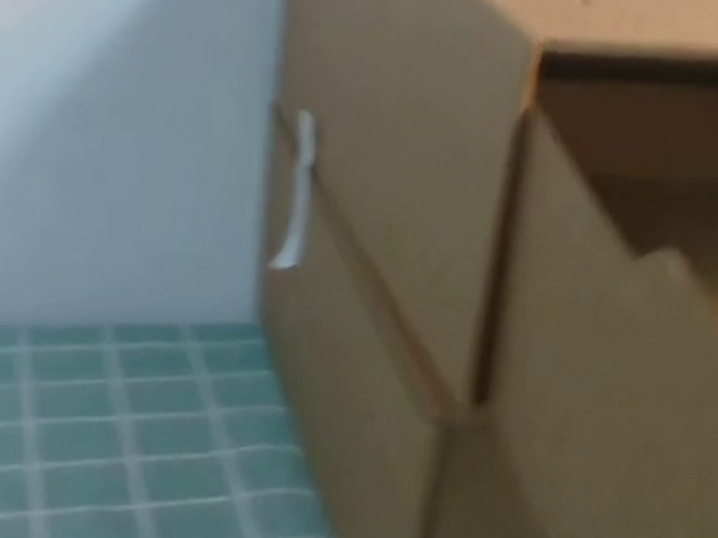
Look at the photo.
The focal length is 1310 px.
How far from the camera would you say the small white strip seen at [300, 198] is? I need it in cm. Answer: It's 66.6cm away.
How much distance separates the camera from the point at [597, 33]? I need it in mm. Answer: Looks like 411mm.
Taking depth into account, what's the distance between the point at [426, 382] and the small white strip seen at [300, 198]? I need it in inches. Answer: ~7.9in
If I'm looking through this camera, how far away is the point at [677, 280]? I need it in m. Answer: Depth: 0.334m.
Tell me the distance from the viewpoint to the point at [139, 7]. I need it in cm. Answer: Roughly 69.0cm.
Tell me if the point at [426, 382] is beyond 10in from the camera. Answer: yes
